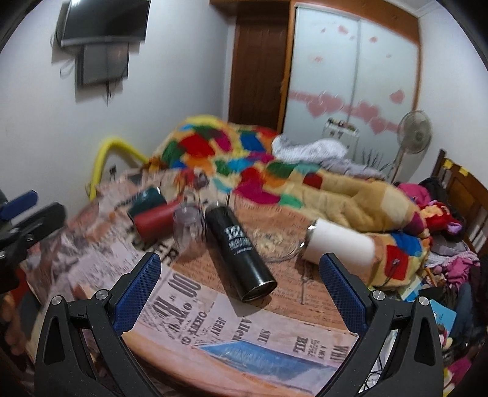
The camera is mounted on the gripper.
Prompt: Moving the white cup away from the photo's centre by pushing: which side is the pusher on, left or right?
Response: left

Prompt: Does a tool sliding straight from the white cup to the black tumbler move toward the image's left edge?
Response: yes

